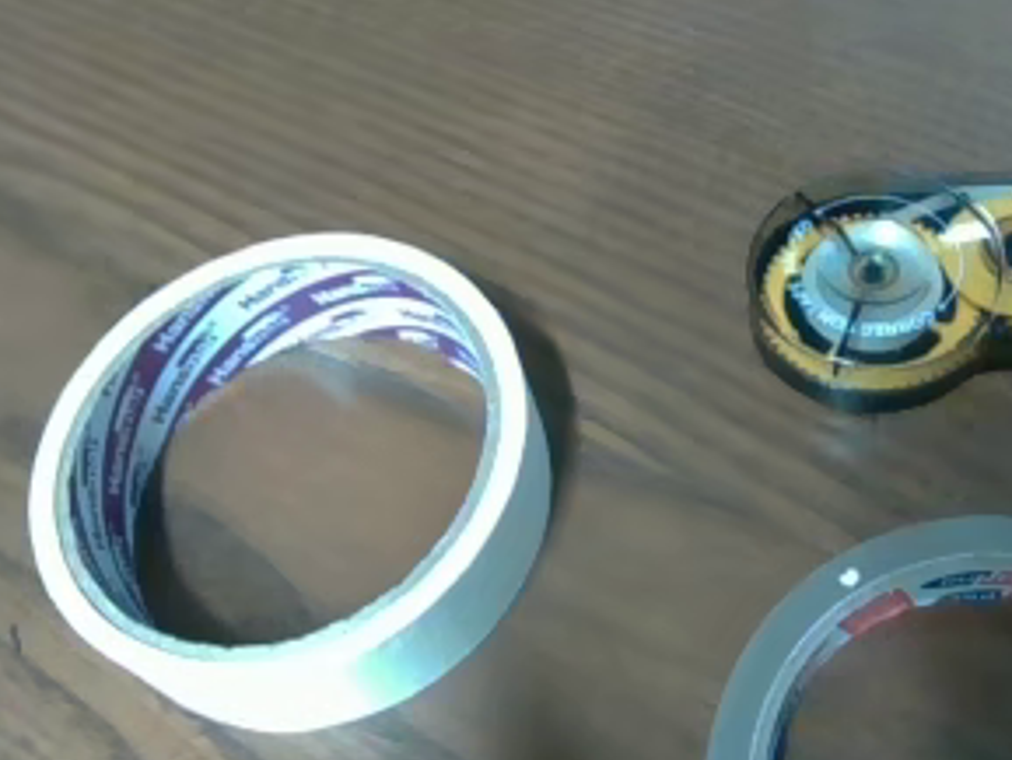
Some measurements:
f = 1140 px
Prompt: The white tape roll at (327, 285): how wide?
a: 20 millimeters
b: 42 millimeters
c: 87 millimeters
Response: c

